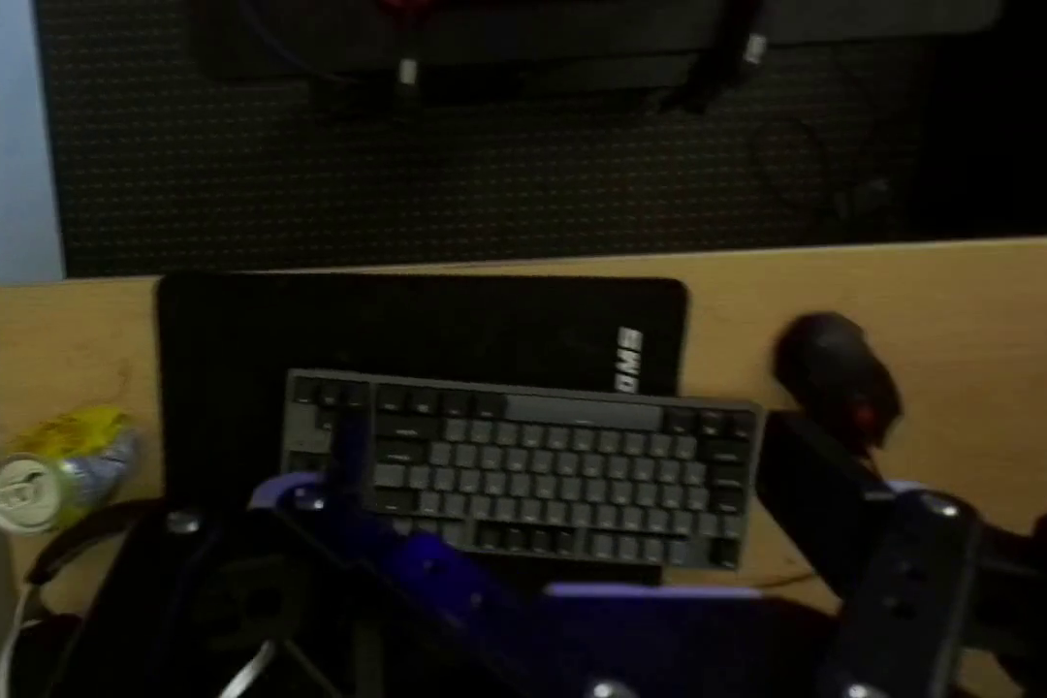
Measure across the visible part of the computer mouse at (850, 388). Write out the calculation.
Actual span ~ 10.6 cm
Edge pixels: (788, 326), (890, 428)
Span in pixels = sqrt((890 - 788)**2 + (428 - 326)**2) = 144 px
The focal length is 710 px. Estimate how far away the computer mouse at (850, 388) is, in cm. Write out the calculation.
Depth = focal length * actual span / span in pixels = 710 * 10.6 / 144 = 52.3 cm
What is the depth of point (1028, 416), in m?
0.56
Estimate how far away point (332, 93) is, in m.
1.31
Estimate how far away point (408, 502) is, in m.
0.54
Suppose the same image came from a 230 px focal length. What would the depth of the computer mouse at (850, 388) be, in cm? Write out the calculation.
Depth = focal length * actual span / span in pixels = 230 * 10.6 / 144 = 16.9 cm
